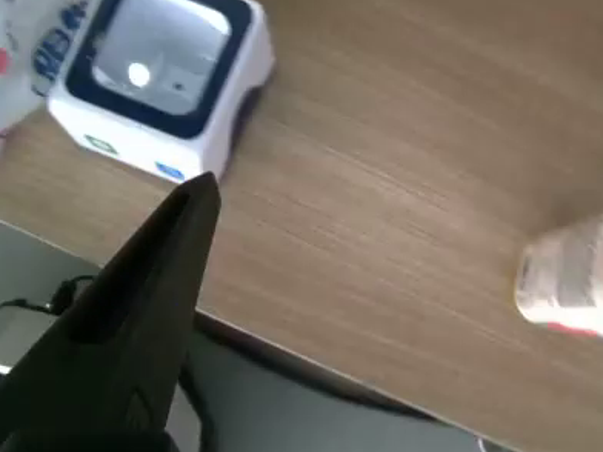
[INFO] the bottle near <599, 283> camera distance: 22.5 centimetres
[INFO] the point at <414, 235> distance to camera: 35.0 centimetres
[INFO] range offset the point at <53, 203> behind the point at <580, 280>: 11.9 centimetres
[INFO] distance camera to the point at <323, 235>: 35.1 centimetres
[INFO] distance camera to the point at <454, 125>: 36.4 centimetres
